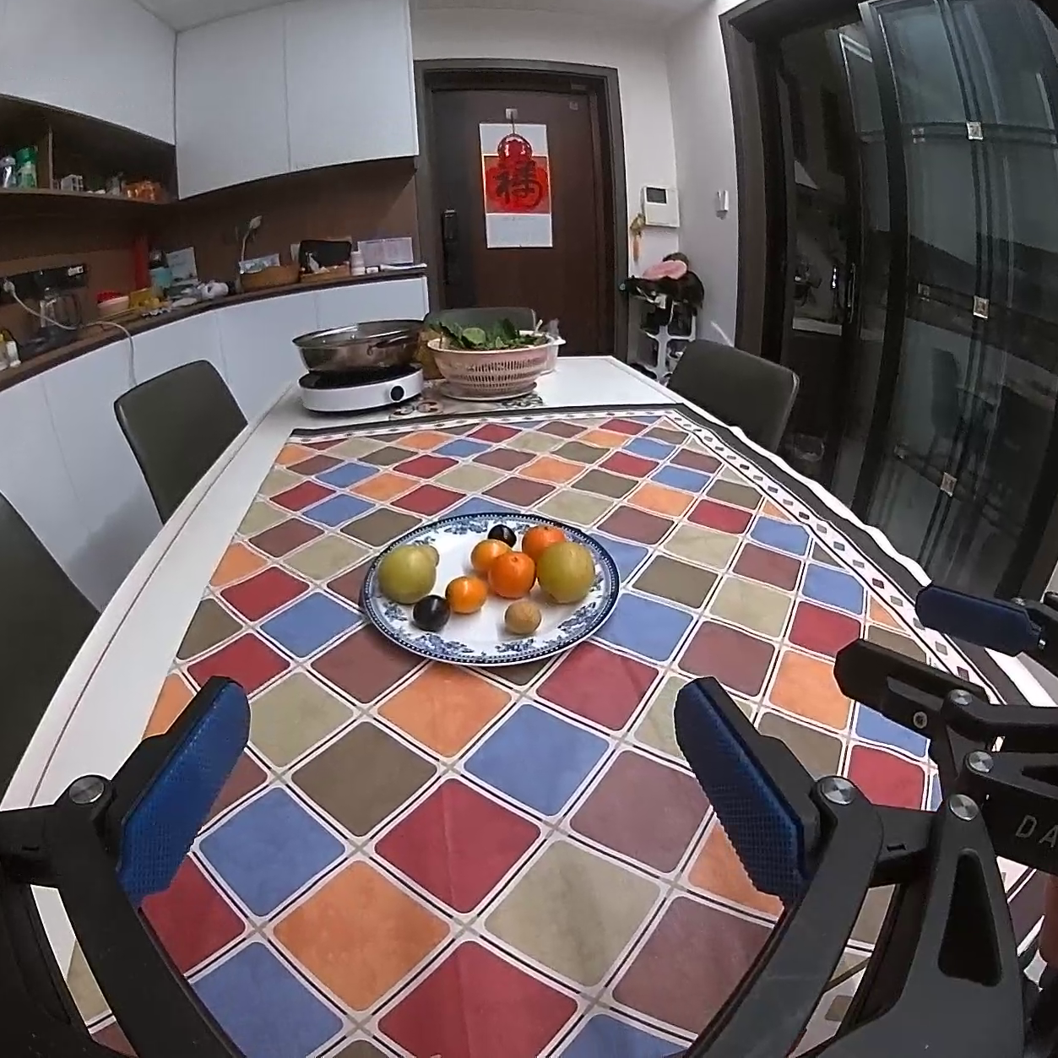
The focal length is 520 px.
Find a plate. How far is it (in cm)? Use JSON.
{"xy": [469, 640], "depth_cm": 38.8}
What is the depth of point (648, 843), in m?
0.235
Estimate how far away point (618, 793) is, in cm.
26.8
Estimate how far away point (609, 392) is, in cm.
101.4
